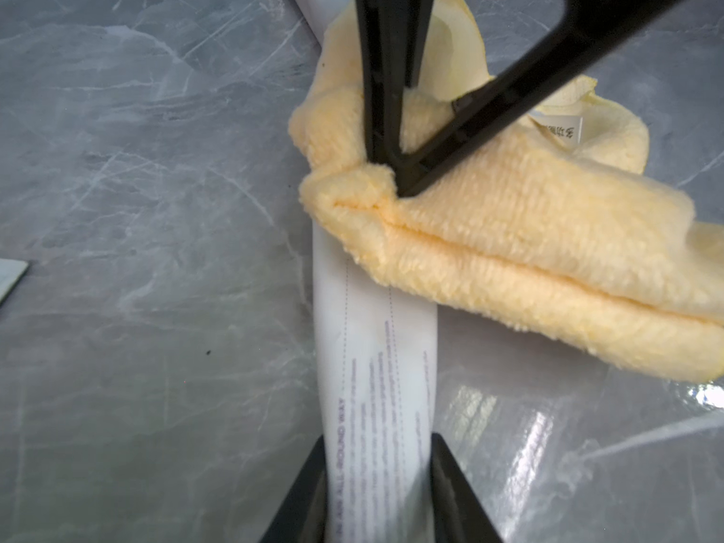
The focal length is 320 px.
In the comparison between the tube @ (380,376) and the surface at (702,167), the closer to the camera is the tube @ (380,376).
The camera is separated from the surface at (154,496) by 0.095 m.
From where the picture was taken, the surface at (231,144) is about 0.151 m away.
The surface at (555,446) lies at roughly 0.102 m from the camera.
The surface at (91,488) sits 0.096 m from the camera.
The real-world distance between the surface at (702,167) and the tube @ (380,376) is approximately 0.207 m.
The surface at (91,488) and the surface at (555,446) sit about 0.142 m from each other.
